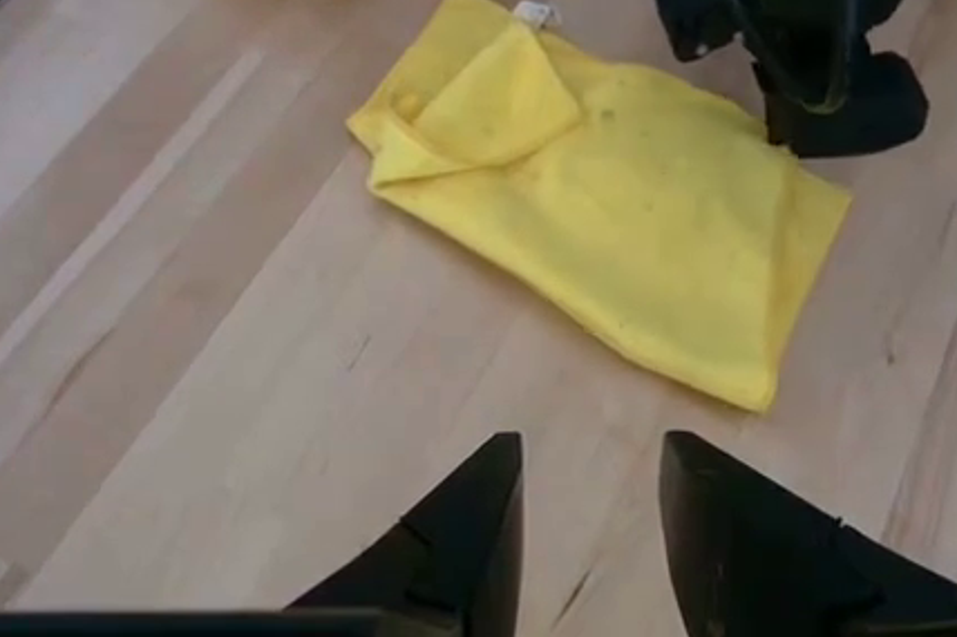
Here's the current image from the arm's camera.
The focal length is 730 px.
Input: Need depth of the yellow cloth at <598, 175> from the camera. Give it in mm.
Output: It's 446 mm away.
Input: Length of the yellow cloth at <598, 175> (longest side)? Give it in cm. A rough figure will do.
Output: Roughly 29 cm.
